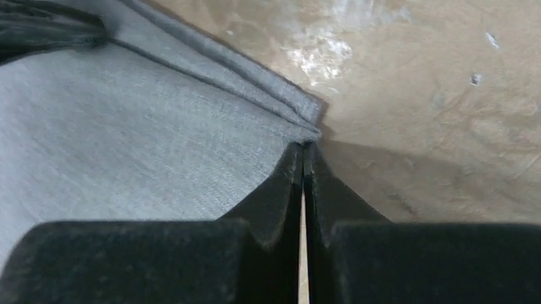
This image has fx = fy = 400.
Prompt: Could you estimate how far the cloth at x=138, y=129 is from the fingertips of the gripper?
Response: 8.8 centimetres

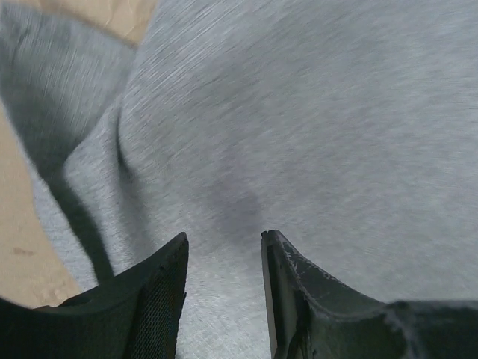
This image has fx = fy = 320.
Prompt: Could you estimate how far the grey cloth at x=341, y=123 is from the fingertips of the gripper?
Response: 7.7 centimetres

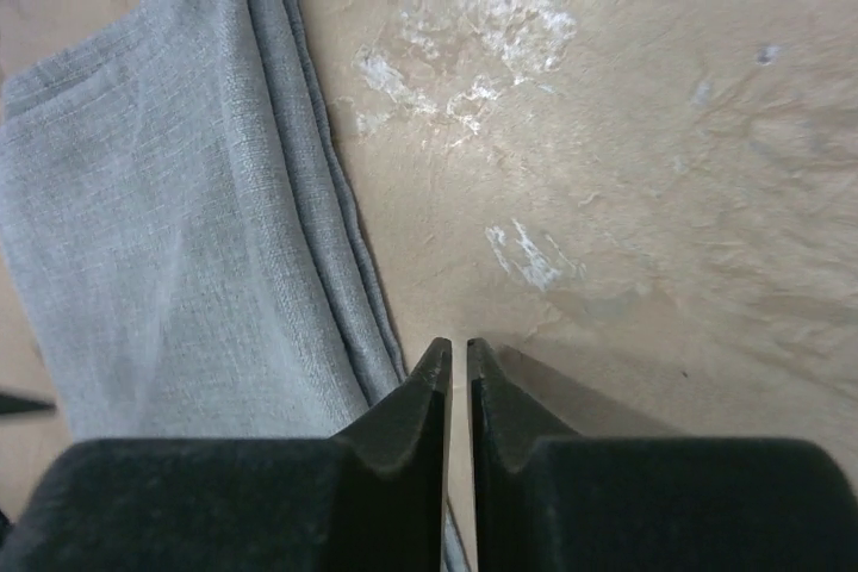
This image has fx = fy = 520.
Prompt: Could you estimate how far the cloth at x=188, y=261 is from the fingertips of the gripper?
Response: 13.1 centimetres

